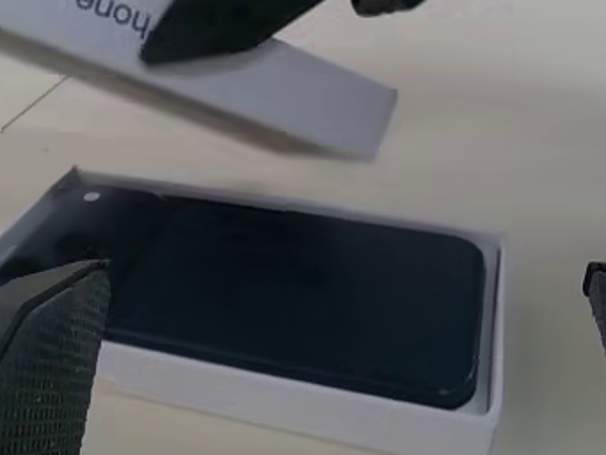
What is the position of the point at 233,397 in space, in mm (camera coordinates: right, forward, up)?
(-20, 203, -49)

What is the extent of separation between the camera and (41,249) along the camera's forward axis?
246mm

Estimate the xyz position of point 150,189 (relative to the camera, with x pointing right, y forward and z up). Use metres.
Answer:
(-0.060, 0.275, 0.015)

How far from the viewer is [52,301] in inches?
3.20

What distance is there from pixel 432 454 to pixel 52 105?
0.293m

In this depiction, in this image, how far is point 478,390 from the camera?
0.199 meters

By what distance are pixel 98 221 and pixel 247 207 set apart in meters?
0.055

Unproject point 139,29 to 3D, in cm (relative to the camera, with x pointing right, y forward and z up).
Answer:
(-4.7, 20.0, 5.7)

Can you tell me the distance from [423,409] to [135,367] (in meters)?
0.084

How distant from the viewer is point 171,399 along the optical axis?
21.1cm

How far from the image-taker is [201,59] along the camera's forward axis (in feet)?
0.686

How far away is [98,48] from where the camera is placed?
0.198 meters

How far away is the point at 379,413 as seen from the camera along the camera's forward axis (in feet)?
0.628

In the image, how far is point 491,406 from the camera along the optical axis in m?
0.187

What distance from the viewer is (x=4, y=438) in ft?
0.219

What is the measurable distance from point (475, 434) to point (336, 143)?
4.76 inches

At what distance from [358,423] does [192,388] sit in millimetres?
49
